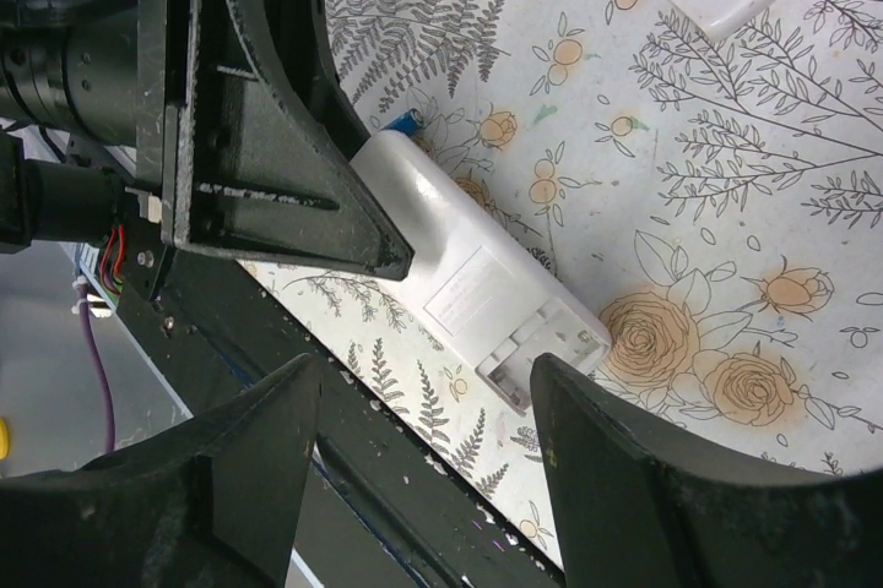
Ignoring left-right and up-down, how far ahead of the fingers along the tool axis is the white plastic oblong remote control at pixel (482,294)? 0.056 metres
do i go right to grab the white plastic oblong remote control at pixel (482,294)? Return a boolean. true
